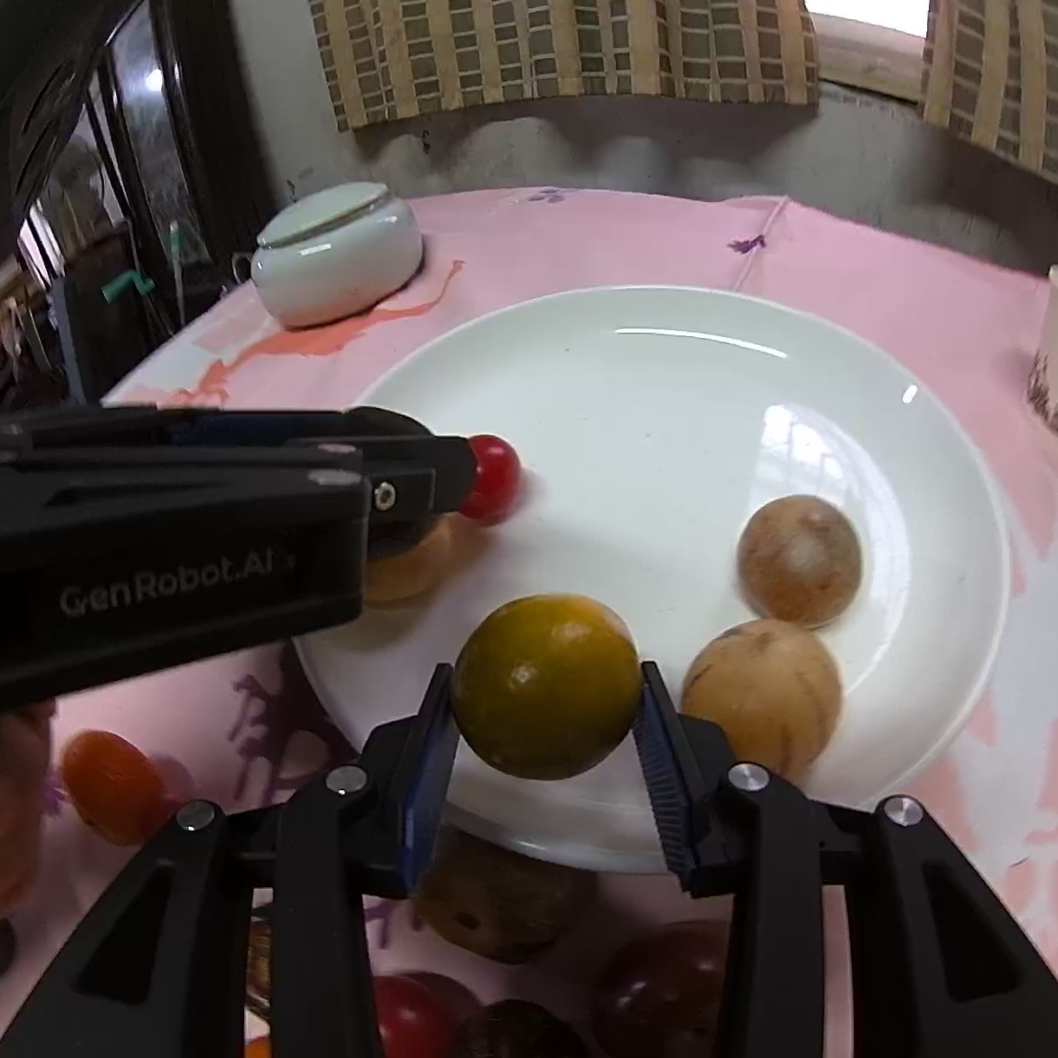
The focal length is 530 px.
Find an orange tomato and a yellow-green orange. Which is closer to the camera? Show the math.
Orange tomato: pixel (134, 812), depth ≈ 12.2 cm
Yellow-green orange: pixel (544, 691), depth ≈ 9.4 cm
Compare the depths: 9.4 < 12.2
Closer: yellow-green orange
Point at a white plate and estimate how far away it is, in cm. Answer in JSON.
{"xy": [654, 413], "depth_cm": 22.5}
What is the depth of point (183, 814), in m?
0.061
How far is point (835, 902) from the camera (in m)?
0.106
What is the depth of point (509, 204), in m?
0.439
